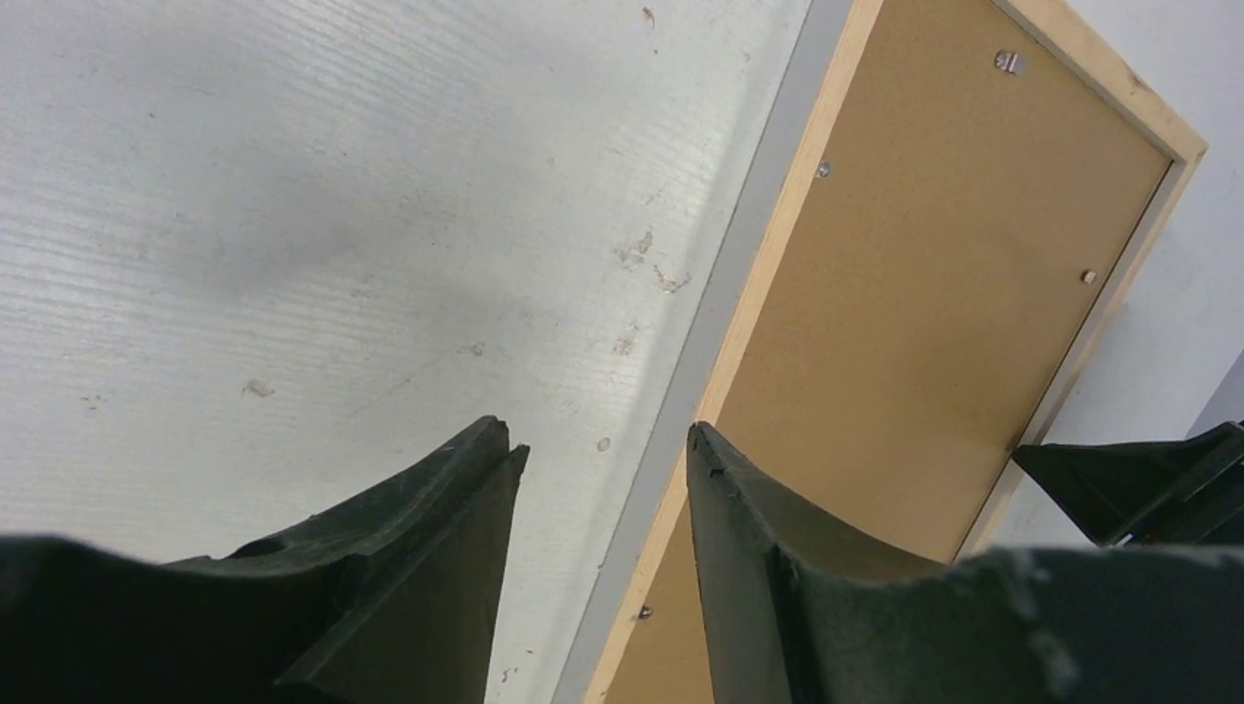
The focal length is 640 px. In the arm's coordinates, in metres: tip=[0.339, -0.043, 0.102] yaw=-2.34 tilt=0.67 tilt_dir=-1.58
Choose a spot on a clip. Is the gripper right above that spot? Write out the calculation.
Clip: pixel (1005, 63)
Going straight down, the gripper lands at: (473, 308)
Error right in the image ~ 0.259 m
Error up in the image ~ 0.078 m
Image right, in the arm's axes = (cos(yaw), sin(yaw)) = (cos(-2.34), sin(-2.34)) = (-0.696, -0.718)
Image up, in the arm's axes = (-sin(yaw), cos(yaw)) = (0.718, -0.696)
Move = error right * image right + error up * image up = 0.259 * (-0.696, -0.718) + 0.078 * (0.718, -0.696) = (-0.124, -0.240) m
Goal = tip + move = (0.339, -0.043) + (-0.124, -0.240) = (0.215, -0.283) m
Length of the move = sqrt((-0.124)**2 + (-0.240)**2) = 0.270 m
Lined up (within 0.02 m)? 0.270 >= 0.02, so no
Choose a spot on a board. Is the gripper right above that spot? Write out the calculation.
Board: pixel (939, 263)
Going straight down, the gripper lands at: (473, 308)
Error right in the image ~ 0.242 m
Error up in the image ~ -0.017 m, after correcting for the viewing angle (in raw pixels, the point is above the landing spot)
Image right, in the arm's axes = (cos(yaw), sin(yaw)) = (cos(-2.34), sin(-2.34)) = (-0.696, -0.718)
Image up, in the arm's axes = (-sin(yaw), cos(yaw)) = (0.718, -0.696)
Move = error right * image right + error up * image up = 0.242 * (-0.696, -0.718) + (-0.017) * (0.718, -0.696) = (-0.181, -0.162) m
Goal = tip + move = (0.339, -0.043) + (-0.181, -0.162) = (0.158, -0.205) m
Length of the move = sqrt((-0.181)**2 + (-0.162)**2) = 0.243 m
Lined up (within 0.02 m)? 0.243 >= 0.02, so no
